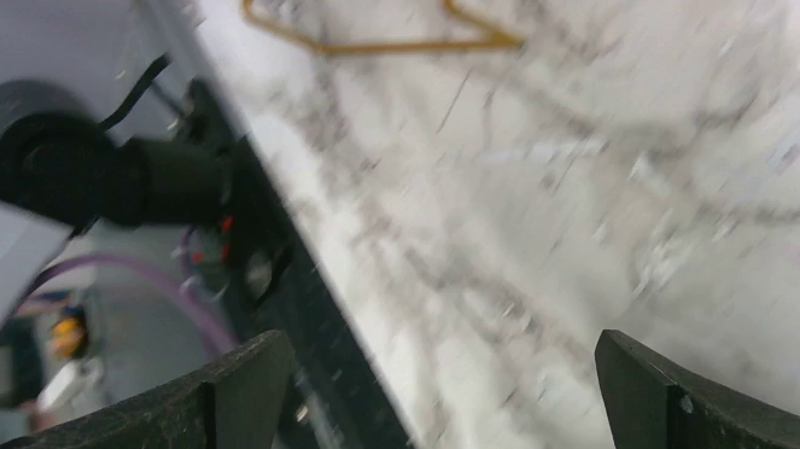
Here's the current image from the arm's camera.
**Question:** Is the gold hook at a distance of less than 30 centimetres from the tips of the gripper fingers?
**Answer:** Yes.

